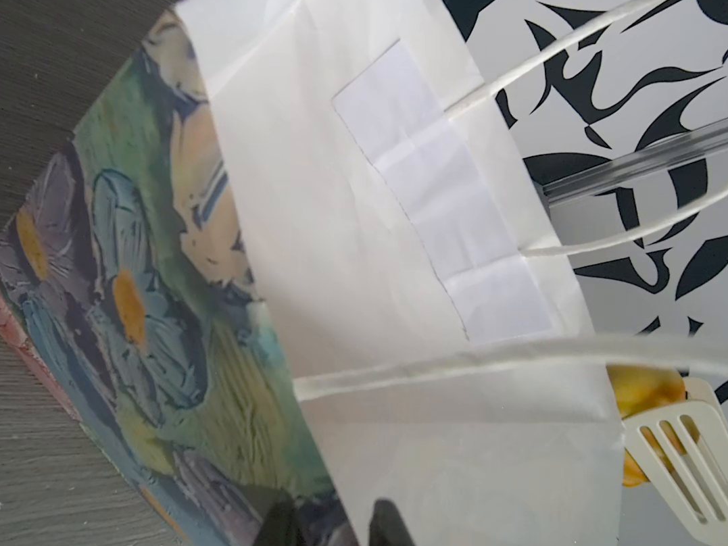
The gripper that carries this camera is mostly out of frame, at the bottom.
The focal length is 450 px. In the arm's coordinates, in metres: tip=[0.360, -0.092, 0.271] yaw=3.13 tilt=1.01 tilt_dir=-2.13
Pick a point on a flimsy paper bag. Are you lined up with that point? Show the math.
Flimsy paper bag: pixel (365, 165)
Spot straight below the gripper: (316, 540)
Offset right in the picture ≈ 0.063 m
Offset up in the picture ≈ 0.130 m
Picture right, in the arm's axes = (cos(yaw), sin(yaw)) = (cos(3.13), sin(3.13)) = (-1.000, 0.012)
Picture up, in the arm's axes = (-sin(yaw), cos(yaw)) = (-0.012, -1.000)
Move = offset right × picture right + offset up × picture up = 0.063 × (-1.000, 0.012) + 0.130 × (-0.012, -1.000) = (-0.065, -0.129) m
New position = tip + move = (0.360, -0.092) + (-0.065, -0.129) = (0.295, -0.221) m
Distance to move = √((-0.065)² + (-0.129)²) = 0.144 m
Lined up (within 0.02 m)? 0.144 ≥ 0.02, so no
